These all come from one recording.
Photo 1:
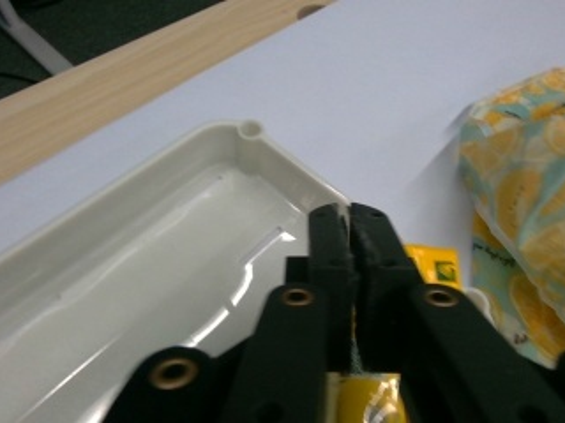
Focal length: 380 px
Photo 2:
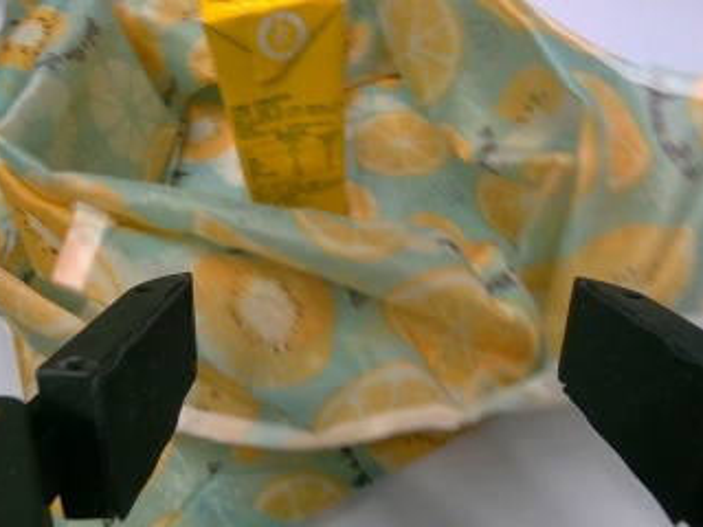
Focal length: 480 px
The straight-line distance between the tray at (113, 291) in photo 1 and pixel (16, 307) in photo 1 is 5 cm.
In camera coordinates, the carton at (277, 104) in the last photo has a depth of 16 cm.
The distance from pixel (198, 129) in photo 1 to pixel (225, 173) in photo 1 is 4 cm.
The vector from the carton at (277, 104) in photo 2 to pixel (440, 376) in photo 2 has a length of 10 cm.
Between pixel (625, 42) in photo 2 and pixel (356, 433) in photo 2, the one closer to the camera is pixel (356, 433) in photo 2.
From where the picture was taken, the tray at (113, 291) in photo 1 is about 22 cm away.
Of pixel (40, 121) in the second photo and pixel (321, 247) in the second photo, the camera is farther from pixel (40, 121) in the second photo.
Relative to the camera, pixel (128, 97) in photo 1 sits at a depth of 33 cm.
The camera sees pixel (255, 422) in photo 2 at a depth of 13 cm.
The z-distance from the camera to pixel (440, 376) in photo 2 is 14 cm.
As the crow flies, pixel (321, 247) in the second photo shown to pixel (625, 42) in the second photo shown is 28 cm.
